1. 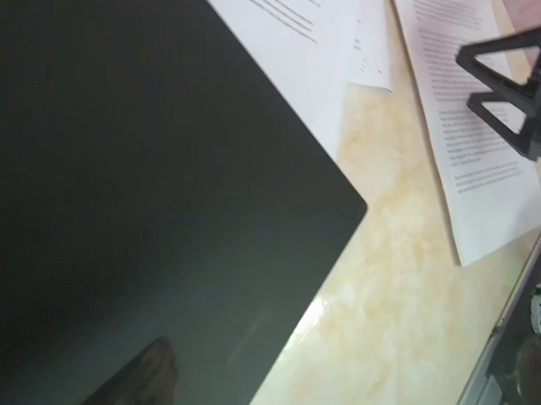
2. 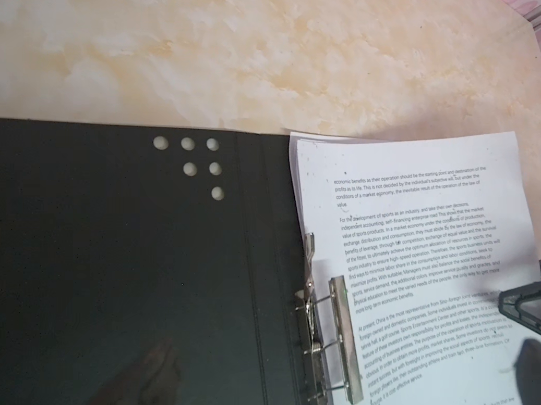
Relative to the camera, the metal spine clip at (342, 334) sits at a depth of 9.2in.
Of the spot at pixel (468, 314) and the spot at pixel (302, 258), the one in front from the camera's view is the spot at pixel (302, 258).
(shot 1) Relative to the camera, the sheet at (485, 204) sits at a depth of 13.3in.
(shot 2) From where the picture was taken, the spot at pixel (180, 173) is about 8.6in away.
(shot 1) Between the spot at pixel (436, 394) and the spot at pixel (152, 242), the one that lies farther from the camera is the spot at pixel (436, 394).
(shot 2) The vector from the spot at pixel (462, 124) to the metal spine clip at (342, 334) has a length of 11.7in.
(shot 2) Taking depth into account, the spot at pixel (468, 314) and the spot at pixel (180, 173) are 10.9in apart.
